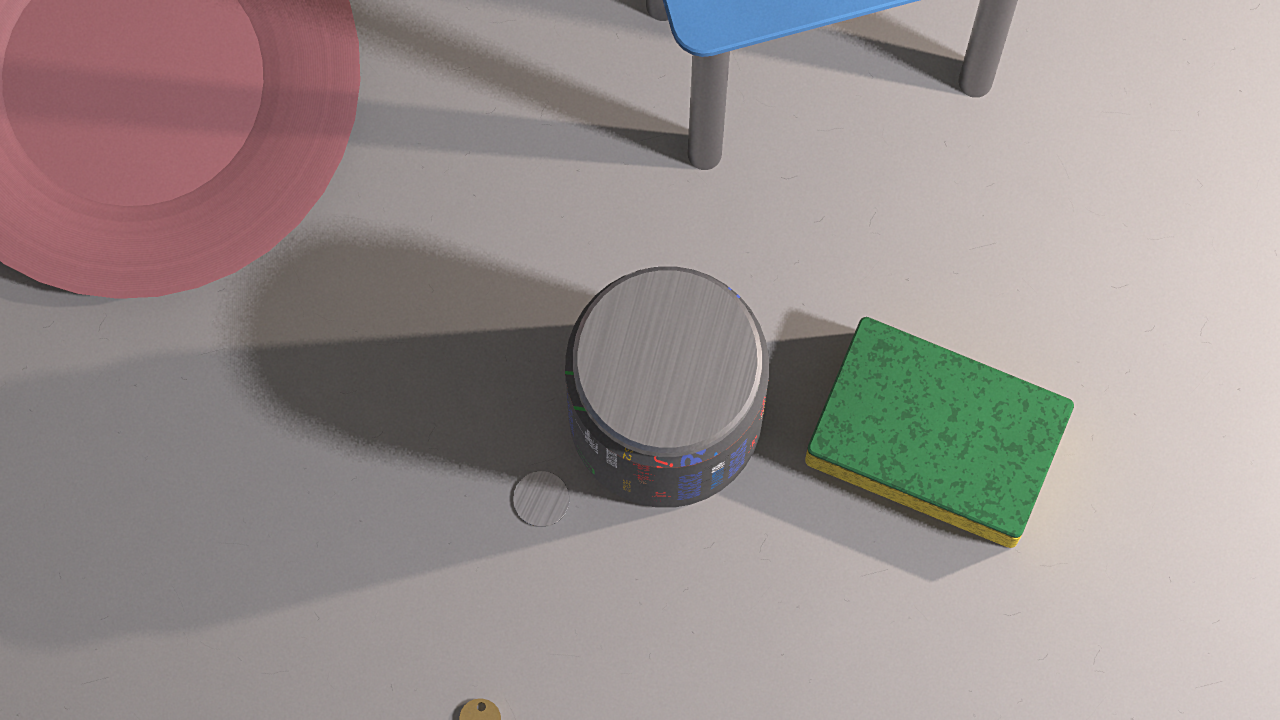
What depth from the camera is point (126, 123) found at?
2412 mm

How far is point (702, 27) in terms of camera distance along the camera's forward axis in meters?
2.175

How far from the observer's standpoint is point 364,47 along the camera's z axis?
242.2cm

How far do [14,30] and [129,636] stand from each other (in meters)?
0.276

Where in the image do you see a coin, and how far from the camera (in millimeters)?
[541, 499], 2387 millimeters

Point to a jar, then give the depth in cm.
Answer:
(666, 386), 224.9 cm

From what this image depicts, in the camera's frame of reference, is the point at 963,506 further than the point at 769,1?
Yes

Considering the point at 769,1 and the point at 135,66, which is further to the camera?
the point at 135,66

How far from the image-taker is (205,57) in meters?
2.417

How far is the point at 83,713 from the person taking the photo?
2.373 metres

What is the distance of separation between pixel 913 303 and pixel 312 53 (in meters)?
0.288

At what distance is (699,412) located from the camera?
7.373ft

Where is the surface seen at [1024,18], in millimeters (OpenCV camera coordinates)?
(172, -152, 2425)

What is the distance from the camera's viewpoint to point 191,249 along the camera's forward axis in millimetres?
2394

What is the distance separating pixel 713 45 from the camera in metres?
2.174

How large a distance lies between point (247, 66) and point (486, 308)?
15.2cm

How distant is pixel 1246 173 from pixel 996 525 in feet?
0.668

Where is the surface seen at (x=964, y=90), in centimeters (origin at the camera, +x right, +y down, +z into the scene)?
(14.4, -12.0, 241.4)
